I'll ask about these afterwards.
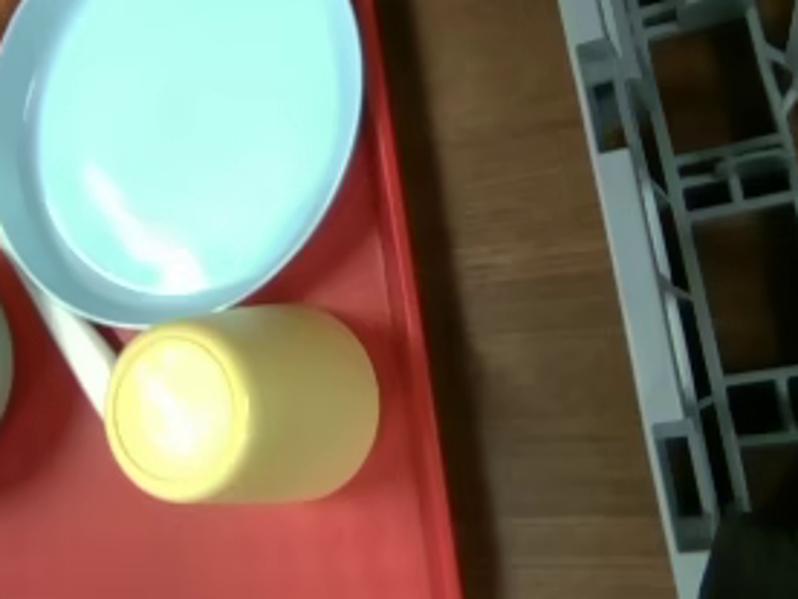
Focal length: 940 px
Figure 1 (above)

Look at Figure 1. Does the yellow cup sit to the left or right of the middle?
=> Left
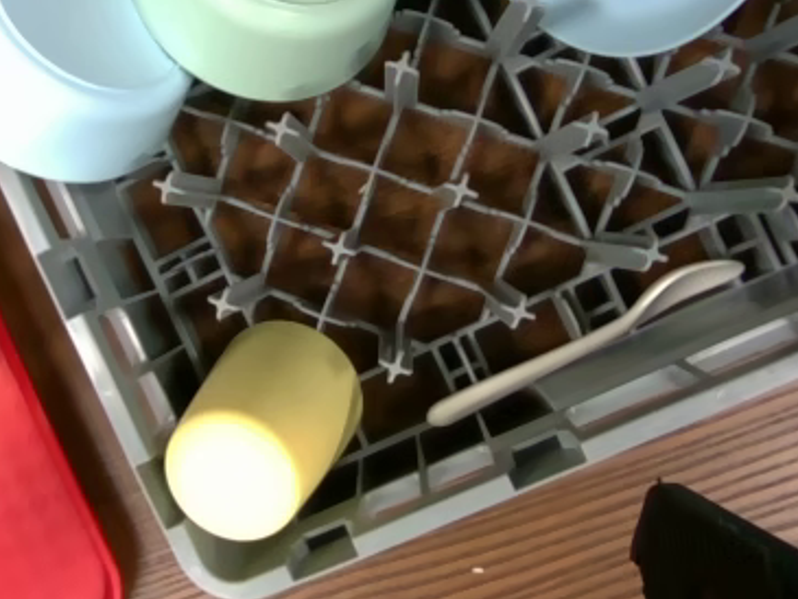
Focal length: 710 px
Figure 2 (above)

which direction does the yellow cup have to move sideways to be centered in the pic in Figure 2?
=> Right
